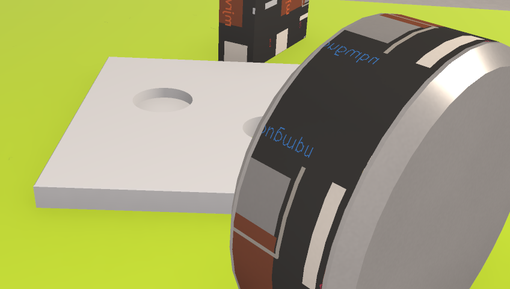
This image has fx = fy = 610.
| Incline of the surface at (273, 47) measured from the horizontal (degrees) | 90 |
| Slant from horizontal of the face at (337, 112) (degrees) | 39 |
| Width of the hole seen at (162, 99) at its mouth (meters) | 0.027 |
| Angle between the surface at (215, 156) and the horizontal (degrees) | 0 |
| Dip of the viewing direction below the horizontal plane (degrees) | 28 |
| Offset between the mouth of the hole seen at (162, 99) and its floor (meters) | 0.005 |
